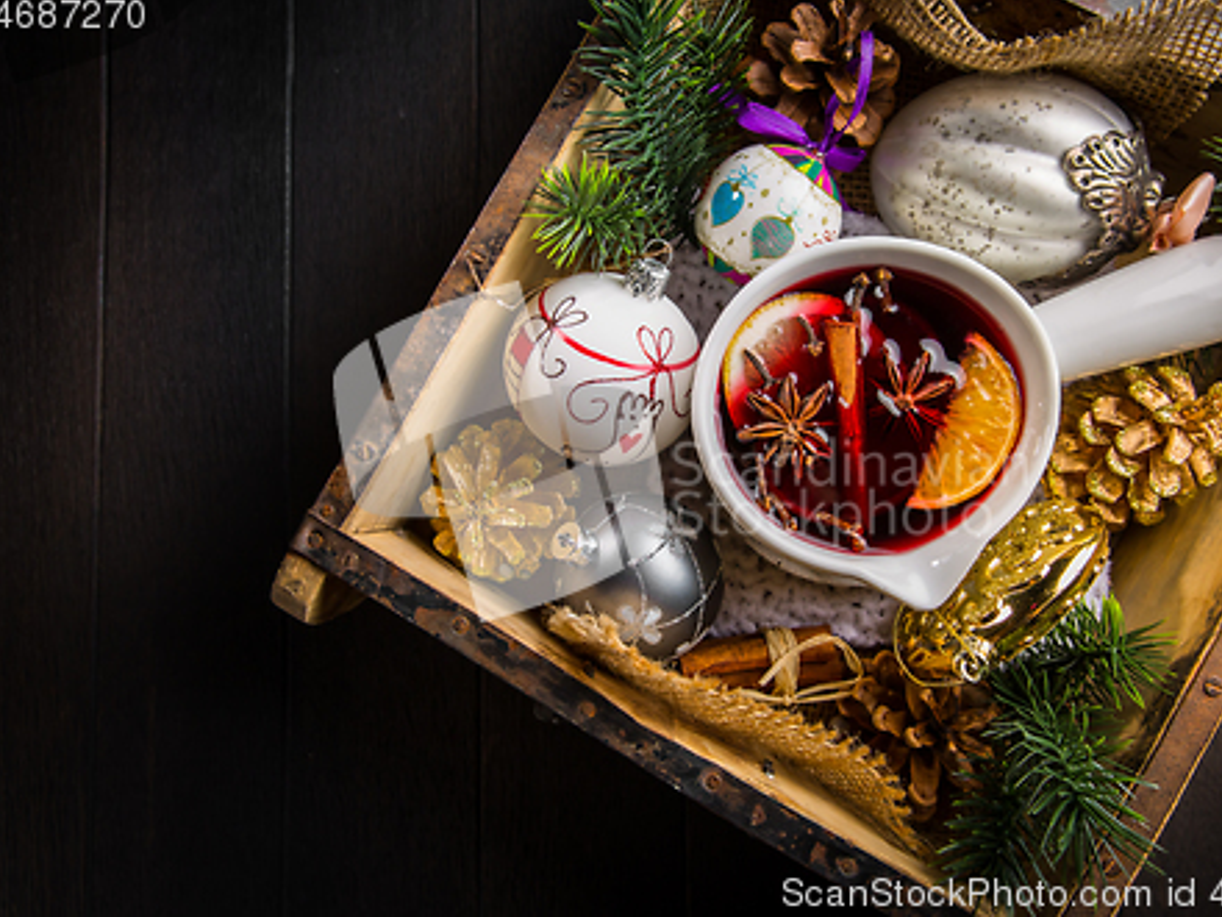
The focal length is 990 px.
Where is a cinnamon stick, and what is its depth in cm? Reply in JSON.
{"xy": [848, 409], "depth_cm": 31.1}
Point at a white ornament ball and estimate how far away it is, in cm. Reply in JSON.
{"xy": [1015, 173], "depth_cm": 32.5}
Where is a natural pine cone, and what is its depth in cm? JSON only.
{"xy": [1140, 443], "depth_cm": 33.9}
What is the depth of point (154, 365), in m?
0.449
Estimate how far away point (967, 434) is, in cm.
30.3
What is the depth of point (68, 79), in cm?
45.5
